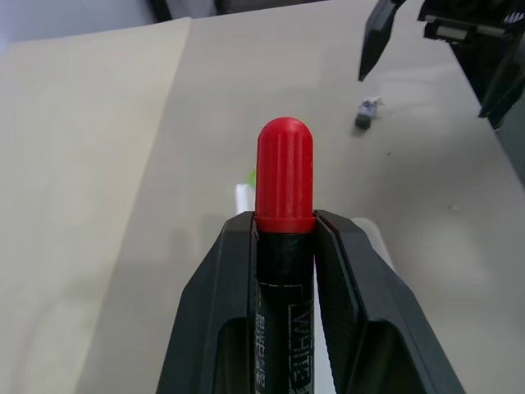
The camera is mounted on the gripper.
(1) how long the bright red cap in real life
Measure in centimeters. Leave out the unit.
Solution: 3.4
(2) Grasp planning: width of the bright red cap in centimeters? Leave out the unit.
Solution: 1.7
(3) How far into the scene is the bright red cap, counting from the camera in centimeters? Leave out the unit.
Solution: 9.2
